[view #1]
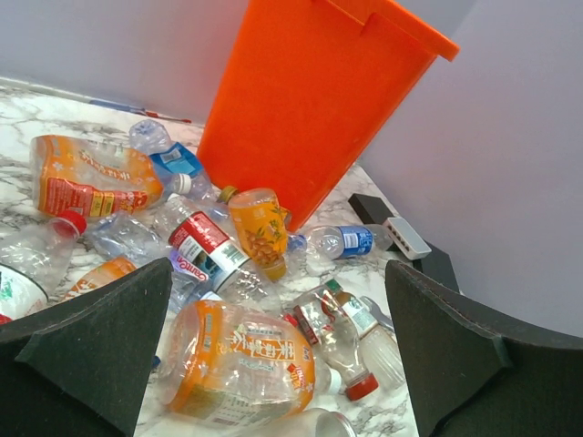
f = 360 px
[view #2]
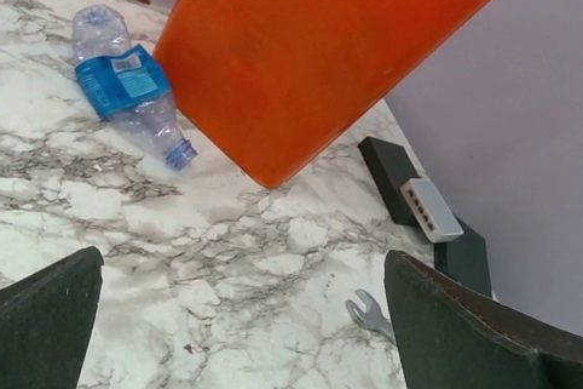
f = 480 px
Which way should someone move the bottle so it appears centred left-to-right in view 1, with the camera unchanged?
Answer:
right
